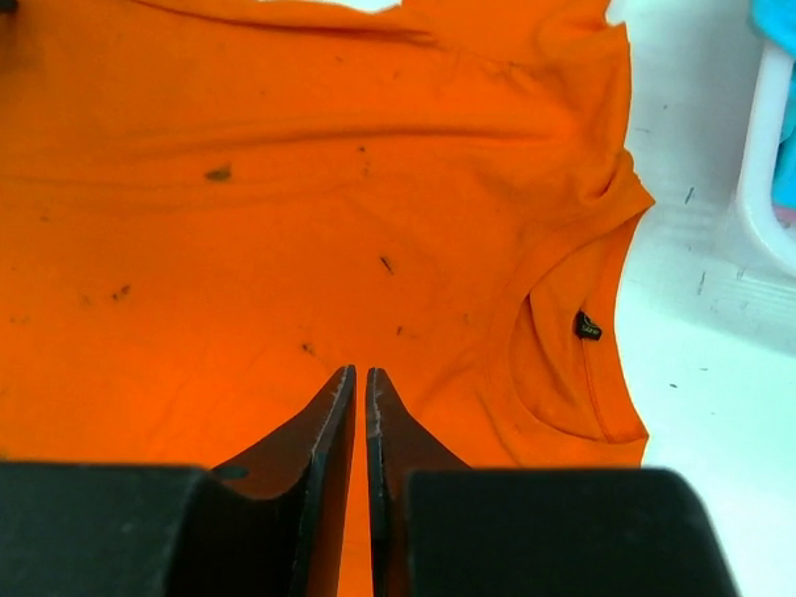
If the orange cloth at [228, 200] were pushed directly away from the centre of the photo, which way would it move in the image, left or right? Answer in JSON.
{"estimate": "left"}
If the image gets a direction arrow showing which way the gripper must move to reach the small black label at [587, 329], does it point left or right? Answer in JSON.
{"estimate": "right"}
